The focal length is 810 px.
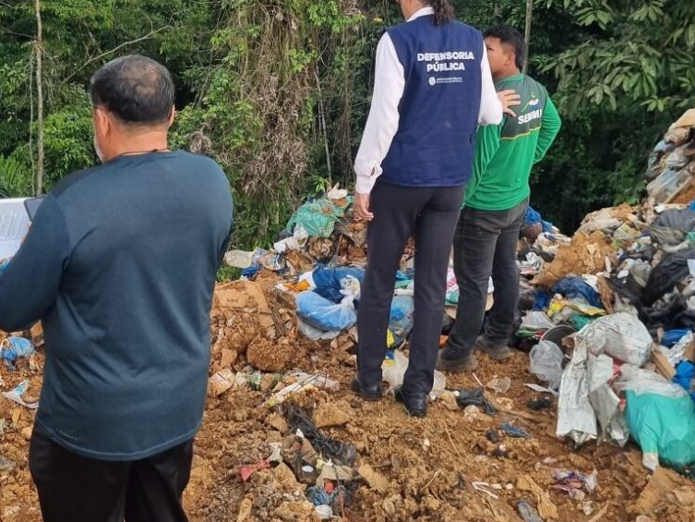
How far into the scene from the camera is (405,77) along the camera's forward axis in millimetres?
3311

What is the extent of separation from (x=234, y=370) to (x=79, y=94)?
1042 centimetres

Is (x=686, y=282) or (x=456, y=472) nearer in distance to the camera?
(x=456, y=472)

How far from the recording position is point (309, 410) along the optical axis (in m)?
3.73

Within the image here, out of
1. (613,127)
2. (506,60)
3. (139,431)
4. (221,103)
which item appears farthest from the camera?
(613,127)

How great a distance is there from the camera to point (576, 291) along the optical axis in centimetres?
515

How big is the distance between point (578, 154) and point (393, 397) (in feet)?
29.9

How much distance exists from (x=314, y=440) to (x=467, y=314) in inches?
42.3

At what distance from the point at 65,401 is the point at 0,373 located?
2743 mm

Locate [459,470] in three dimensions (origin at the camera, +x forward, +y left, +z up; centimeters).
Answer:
(333, -46, -86)

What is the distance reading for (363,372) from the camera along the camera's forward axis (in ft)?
12.4

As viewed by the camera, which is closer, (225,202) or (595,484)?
(225,202)

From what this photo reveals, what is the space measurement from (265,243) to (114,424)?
293 inches

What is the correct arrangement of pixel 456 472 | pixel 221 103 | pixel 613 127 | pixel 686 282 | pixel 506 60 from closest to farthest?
pixel 456 472 → pixel 506 60 → pixel 686 282 → pixel 221 103 → pixel 613 127

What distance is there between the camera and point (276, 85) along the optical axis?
8.93 m

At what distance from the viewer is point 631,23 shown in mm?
9413

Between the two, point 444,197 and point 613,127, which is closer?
point 444,197

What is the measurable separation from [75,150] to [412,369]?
33.7 ft

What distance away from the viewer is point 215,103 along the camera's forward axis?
29.3 feet

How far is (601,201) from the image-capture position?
11844 mm

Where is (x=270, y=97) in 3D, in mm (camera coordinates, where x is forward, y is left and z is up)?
(8928, 841, 1799)

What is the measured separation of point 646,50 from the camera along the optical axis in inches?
339

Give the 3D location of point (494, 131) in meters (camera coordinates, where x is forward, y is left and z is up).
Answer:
(3.83, -0.70, 0.62)
